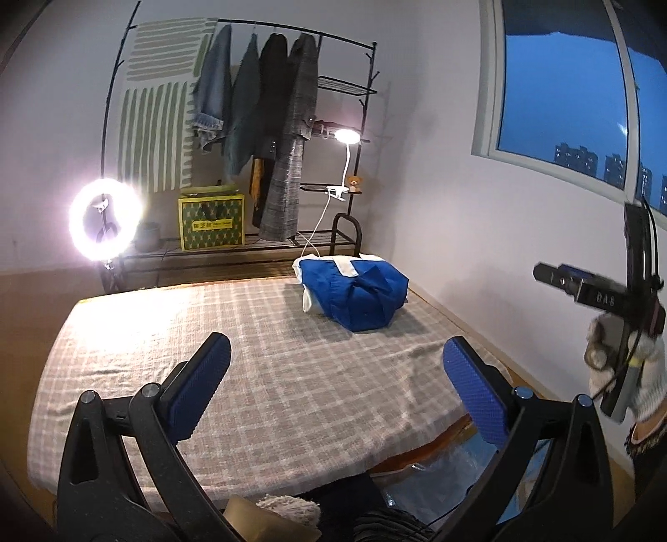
(1) Say whether the spot at (287, 398) is located less than 62 centimeters from the camera that shot this. Answer yes or no.
Solution: Yes
(2) Is the spot at (342, 114) more in the foreground than the spot at (243, 368)? Answer yes or no.
Solution: No
(3) Which is farther from the spot the photo was taken from, the spot at (339, 174) or the spot at (326, 469)? Answer in a sentence.
Solution: Of the spot at (339, 174) and the spot at (326, 469), the camera is farther from the spot at (339, 174).
